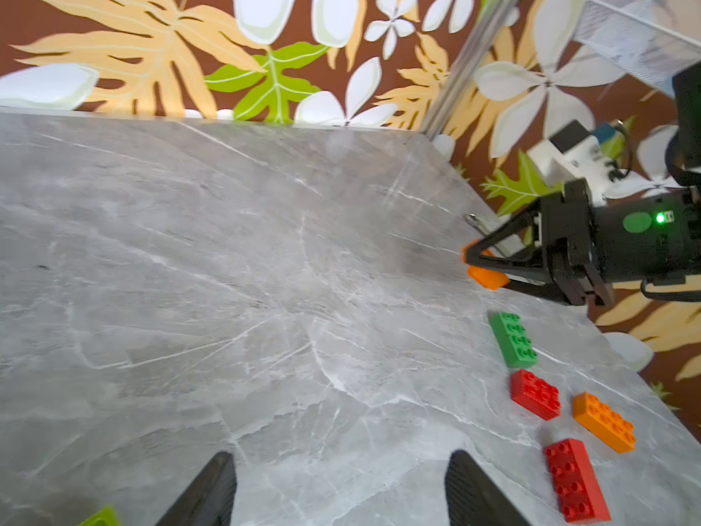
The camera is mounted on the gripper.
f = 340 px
The green brick seen at (514,343) — how far ahead of the fingertips along the approach axis?
27.0 centimeters
Tell me whether the jaws would still fall short of the small orange block seen at (598,418) once pushed 40 centimeters along their axis.
No
Left of the end effector or right of it, where's the green brick seen at (514,343)?
Right
hmm, the small orange block seen at (598,418)... left of my hand or right?
Right
